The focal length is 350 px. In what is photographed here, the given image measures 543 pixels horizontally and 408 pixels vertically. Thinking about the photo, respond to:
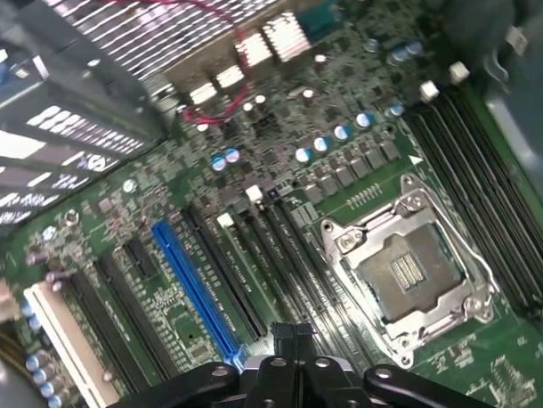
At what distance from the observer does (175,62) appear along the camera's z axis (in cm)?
17.9

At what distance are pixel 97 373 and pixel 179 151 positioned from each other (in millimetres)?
142

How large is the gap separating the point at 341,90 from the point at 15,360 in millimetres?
258

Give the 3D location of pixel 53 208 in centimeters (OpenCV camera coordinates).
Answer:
(-13.6, 0.3, 21.8)

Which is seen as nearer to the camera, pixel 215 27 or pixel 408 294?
pixel 215 27

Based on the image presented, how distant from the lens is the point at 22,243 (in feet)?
0.718

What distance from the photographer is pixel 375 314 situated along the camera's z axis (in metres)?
0.210

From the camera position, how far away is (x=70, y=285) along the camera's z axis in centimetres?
20.7

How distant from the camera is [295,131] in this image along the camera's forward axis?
0.213 metres

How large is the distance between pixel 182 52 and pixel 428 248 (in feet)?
0.575

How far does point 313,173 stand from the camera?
0.696 feet

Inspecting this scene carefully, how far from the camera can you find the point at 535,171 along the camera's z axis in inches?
7.95

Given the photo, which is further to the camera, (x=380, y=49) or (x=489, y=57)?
(x=380, y=49)

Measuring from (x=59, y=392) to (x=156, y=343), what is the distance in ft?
0.217

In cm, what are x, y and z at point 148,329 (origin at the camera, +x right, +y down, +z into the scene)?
(-7.6, 7.7, 21.5)

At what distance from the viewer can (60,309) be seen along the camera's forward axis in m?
0.210

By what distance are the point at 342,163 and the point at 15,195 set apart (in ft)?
0.580

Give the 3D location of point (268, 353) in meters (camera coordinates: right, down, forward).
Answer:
(-0.002, 0.090, 0.211)

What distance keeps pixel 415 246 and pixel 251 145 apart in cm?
11.5

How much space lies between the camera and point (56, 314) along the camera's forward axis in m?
0.205

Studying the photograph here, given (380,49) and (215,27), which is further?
(380,49)
